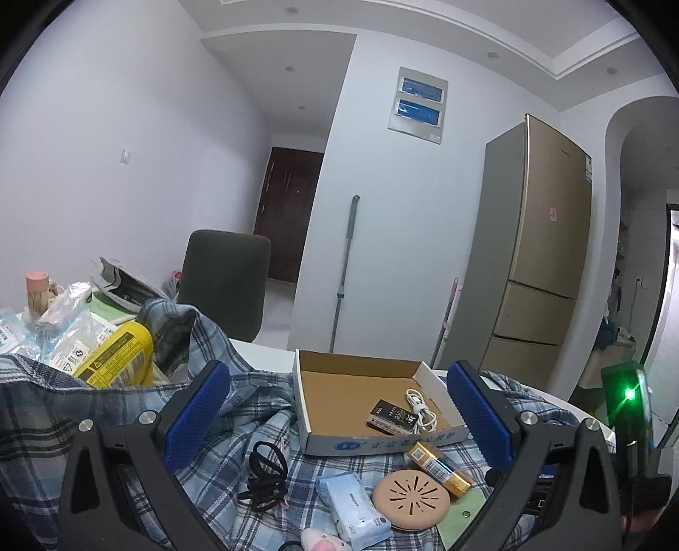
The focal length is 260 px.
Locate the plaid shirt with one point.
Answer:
[105, 419]

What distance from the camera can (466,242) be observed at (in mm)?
1405

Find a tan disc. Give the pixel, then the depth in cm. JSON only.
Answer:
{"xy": [411, 502], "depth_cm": 18.4}

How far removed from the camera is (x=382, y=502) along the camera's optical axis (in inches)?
7.18

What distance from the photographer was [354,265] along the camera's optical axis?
1.448 meters

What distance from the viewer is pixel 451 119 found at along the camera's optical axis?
1257 mm

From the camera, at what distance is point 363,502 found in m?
0.169

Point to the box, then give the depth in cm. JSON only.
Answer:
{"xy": [377, 443], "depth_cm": 25.6}

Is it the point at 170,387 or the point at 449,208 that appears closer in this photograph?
the point at 170,387

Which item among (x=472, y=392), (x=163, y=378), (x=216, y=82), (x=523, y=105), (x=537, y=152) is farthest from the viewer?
(x=216, y=82)

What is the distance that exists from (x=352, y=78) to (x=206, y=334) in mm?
1656

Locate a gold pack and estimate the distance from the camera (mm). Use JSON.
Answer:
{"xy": [439, 468], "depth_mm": 212}

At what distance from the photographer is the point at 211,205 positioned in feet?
8.258

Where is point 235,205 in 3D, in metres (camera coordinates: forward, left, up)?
(3.127, 1.368, 1.065)

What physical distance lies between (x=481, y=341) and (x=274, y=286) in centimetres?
327.2

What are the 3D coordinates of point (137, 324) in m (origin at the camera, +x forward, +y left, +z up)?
(0.214, 0.215, -0.041)

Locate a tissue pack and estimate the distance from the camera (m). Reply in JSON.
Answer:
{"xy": [354, 507], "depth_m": 0.164}

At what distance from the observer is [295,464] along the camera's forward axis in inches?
9.19

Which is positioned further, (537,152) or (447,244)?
(447,244)

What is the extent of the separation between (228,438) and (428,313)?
1424 mm

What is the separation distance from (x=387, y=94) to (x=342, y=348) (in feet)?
5.181

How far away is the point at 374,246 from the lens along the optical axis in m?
1.427
